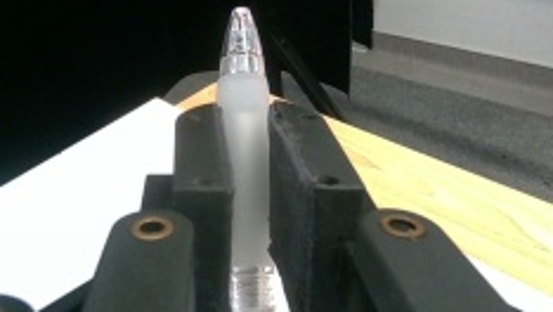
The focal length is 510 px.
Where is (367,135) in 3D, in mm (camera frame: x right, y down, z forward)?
(83, -20, 497)

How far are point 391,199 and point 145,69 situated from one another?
0.908 metres

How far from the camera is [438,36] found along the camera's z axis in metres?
1.768

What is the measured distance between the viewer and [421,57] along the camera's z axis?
1.839 m

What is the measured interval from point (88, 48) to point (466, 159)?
100.1 centimetres

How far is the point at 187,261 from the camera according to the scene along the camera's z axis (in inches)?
2.59

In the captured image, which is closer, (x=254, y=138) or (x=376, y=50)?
(x=254, y=138)

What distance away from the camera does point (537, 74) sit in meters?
1.628

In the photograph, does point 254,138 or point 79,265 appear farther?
point 79,265

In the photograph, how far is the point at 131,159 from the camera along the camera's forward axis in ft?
1.524

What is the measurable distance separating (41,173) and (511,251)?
0.388 metres

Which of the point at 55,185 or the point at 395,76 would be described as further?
the point at 395,76

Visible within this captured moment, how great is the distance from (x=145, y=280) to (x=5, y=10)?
3.253ft

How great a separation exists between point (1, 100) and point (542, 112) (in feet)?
4.693

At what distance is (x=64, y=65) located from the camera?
101.7cm

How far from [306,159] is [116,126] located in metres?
0.457

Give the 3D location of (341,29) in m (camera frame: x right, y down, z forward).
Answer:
(0.162, -0.324, 1.330)

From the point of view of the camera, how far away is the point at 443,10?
1.703m

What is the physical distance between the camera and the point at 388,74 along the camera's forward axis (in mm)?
1798

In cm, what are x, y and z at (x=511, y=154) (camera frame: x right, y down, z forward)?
(60.1, -0.7, 143.4)

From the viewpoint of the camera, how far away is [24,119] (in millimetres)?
983

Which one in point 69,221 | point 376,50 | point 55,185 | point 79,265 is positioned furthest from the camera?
point 376,50

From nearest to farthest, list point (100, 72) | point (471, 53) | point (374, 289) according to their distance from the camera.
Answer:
point (374, 289) < point (100, 72) < point (471, 53)
